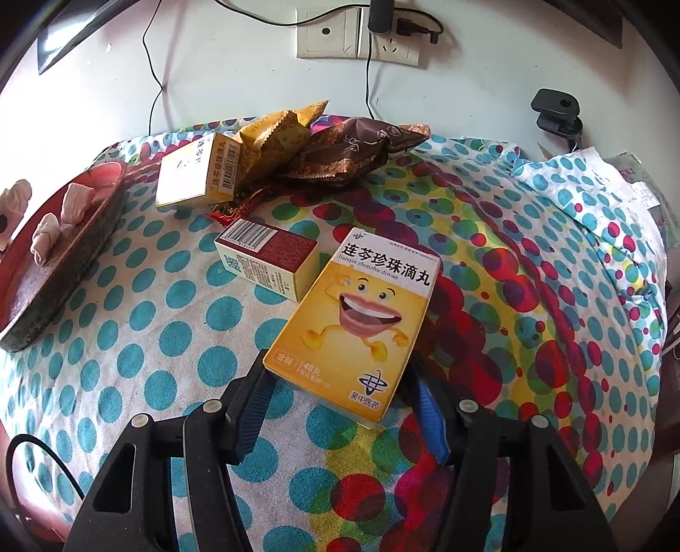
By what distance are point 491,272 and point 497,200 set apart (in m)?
0.13

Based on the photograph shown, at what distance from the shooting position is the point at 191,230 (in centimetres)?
19.8

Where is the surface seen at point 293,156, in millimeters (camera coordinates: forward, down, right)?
(217, -123, -42)

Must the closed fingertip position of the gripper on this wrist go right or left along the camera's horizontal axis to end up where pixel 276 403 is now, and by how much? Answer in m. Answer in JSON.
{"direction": "left", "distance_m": 0.033}

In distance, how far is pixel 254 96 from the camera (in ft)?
1.00

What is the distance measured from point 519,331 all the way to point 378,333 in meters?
0.12

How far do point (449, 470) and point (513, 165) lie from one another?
1.451 ft

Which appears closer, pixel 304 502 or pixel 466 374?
pixel 304 502

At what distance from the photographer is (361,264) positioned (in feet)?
0.41

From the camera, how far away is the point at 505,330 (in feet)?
0.48

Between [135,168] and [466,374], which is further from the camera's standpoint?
[135,168]

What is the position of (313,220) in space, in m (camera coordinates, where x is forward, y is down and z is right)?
(0.203, -0.055, -0.021)

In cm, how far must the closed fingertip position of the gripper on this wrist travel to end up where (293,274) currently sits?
5.1

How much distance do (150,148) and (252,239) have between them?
36.5cm

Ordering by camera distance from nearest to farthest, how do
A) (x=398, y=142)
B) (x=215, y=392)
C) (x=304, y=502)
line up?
(x=304, y=502) < (x=215, y=392) < (x=398, y=142)

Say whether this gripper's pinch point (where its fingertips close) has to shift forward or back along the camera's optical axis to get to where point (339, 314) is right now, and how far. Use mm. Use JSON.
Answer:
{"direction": "back", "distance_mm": 19}

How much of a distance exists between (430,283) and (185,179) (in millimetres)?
191

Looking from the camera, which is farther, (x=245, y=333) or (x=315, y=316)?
(x=245, y=333)

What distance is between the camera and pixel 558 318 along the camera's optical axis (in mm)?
153

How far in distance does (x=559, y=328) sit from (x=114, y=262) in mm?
381

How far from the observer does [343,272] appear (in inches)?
4.80

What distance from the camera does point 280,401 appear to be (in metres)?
0.12

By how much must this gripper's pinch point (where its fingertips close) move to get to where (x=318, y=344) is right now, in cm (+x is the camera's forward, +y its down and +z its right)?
(-2.7, -1.4, -1.0)

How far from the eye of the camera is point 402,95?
298 millimetres

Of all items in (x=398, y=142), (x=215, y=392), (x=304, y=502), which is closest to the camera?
(x=304, y=502)

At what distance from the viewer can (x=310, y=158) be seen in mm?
209

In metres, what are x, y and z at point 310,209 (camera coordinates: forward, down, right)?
(0.212, -0.066, -0.025)
